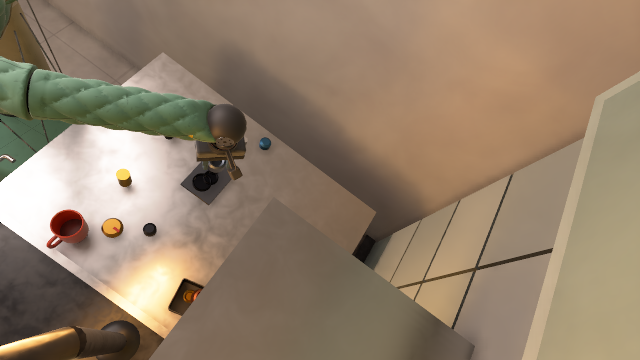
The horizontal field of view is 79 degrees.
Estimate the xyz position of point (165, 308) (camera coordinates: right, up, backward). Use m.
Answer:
(-0.472, -0.393, -1.199)

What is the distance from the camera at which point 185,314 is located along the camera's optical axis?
53.9cm

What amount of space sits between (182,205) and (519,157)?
1.18 m

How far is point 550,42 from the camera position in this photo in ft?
3.44

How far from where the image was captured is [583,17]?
0.97m

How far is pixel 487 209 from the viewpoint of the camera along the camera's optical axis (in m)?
0.94

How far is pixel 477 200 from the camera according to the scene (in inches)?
40.36

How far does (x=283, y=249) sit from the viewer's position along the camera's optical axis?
24.28 inches

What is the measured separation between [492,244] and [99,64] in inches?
95.64

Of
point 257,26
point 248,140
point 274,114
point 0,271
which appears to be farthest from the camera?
point 274,114

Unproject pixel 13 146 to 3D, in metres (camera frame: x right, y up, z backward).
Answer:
(-1.443, 0.158, -1.847)

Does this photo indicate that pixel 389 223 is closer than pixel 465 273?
No

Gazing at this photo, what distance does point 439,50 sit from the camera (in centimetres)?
124.1

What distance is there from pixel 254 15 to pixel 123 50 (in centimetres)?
121.8

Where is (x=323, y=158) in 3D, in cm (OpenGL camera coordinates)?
(1.8, 11.3, -206.7)

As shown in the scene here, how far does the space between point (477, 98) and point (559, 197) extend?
651 millimetres

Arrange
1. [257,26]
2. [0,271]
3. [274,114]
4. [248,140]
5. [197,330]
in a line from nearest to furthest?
1. [197,330]
2. [0,271]
3. [248,140]
4. [257,26]
5. [274,114]

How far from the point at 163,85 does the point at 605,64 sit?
140.1 centimetres

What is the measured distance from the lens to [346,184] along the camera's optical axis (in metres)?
2.14

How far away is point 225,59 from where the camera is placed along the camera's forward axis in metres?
1.88

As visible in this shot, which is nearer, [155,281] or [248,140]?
[155,281]

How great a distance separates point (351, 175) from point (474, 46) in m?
1.00

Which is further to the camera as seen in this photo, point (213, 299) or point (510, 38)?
point (510, 38)
